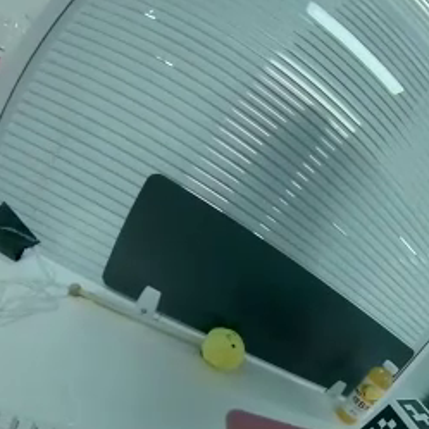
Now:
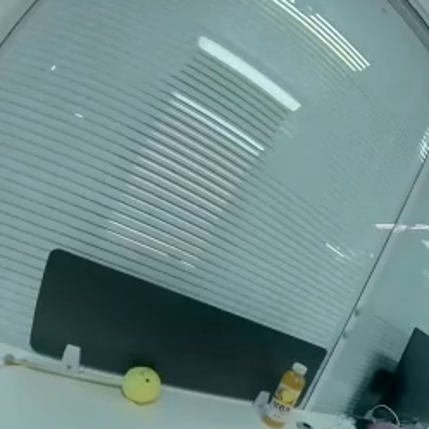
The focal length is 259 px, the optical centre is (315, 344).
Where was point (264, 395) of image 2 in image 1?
[340, 386]
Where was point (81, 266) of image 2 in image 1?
[179, 199]
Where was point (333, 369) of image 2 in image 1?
[410, 374]
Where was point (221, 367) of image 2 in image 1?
[306, 347]
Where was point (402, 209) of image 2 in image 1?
out of view
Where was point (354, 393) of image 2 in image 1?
[419, 402]
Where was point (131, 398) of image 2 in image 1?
[210, 363]
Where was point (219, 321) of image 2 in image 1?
[320, 297]
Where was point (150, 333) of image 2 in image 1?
[244, 294]
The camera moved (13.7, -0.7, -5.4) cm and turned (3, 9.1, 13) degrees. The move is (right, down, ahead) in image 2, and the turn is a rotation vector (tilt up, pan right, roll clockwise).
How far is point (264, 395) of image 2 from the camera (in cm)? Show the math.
In image 1: (340, 386)
Lens distortion: small
Corrected for the turn = (340, 386) rotated by (-3, -9.1, -13) degrees = (310, 398)
Parallax in x = 310 - 264 = 46 px
Pixels from centre = 310 - 315 = -5 px
Depth = (focal length * move right - pixels from centre * move ahead) / parallax = (259 * 13.7 - (-5) * (-5.4)) / 46 = (3548.3 - 27) / 46 = 3521.3 / 46 = 76.5 cm
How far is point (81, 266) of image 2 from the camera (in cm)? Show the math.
In image 1: (179, 199)
Lens distortion: too large to triangulate
Depth by eye: about 40.4 cm
